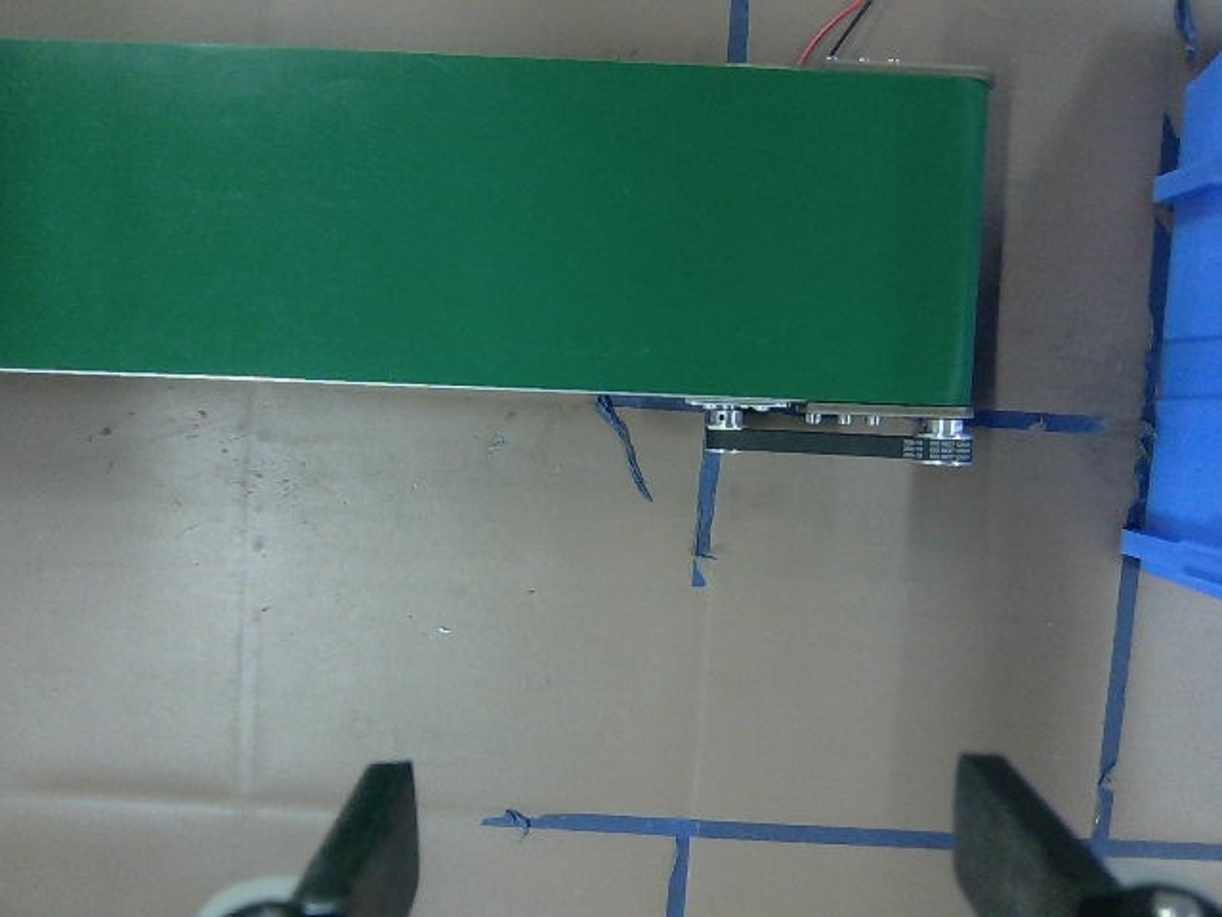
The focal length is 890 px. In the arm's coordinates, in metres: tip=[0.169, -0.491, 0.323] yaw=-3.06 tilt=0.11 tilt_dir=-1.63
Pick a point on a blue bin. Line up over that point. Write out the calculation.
Blue bin: at (1177, 545)
Spot straight below the gripper: (630, 559)
Gap right in the image: about 0.271 m
Gap up in the image: about 0.007 m
Image right, in the arm's axes = (cos(yaw), sin(yaw)) = (cos(-3.06), sin(-3.06)) = (-0.997, -0.082)
Image up, in the arm's axes = (-sin(yaw), cos(yaw)) = (0.082, -0.997)
Move = gap right * image right + gap up * image up = 0.271 * (-0.997, -0.082) + 0.007 * (0.082, -0.997) = (-0.270, -0.029) m
Goal = tip + move = (0.169, -0.491) + (-0.270, -0.029) = (-0.101, -0.520) m
Length of the move = sqrt((-0.270)^2 + (-0.029)^2) = 0.272 m
Already lined up (within 0.02 m)? 0.272 >= 0.02, so no
